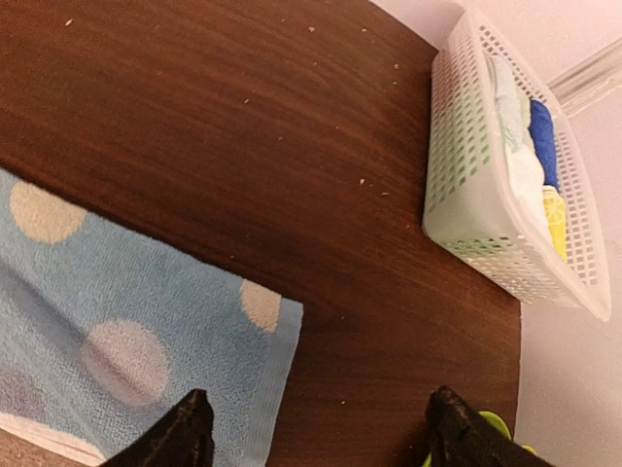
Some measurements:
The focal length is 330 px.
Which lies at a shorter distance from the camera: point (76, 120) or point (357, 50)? point (76, 120)
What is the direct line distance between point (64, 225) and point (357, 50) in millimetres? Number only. 314
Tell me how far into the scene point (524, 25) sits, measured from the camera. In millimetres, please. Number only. 349
